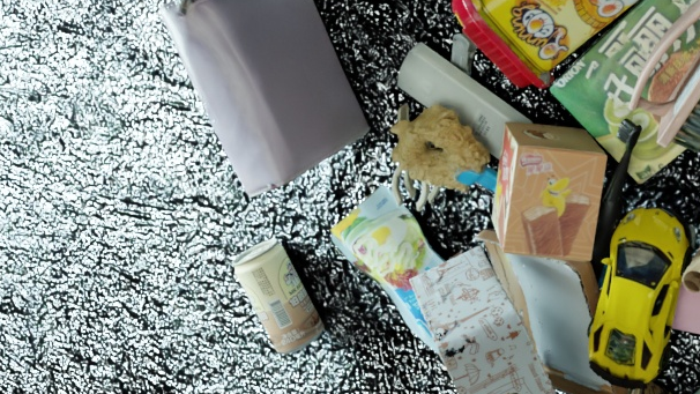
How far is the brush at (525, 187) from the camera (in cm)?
98.4
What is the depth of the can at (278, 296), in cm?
116.6
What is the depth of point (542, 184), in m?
0.875
